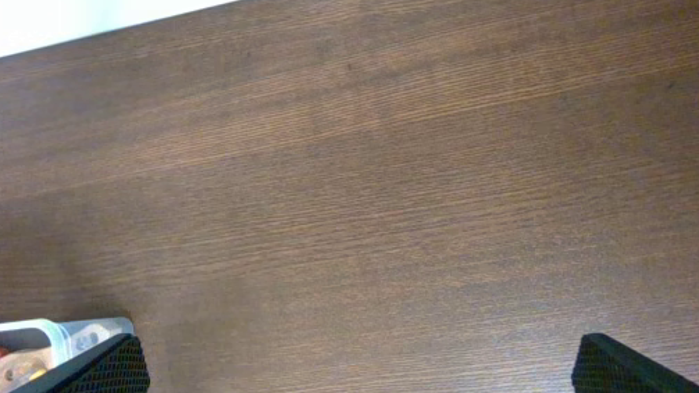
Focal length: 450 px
The lateral move that lines the hand up with the container at (78, 339) is 21 centimetres left.
Depth-wise, along the approach, the container at (78, 339) lies in front of the fingers by 19 centimetres.
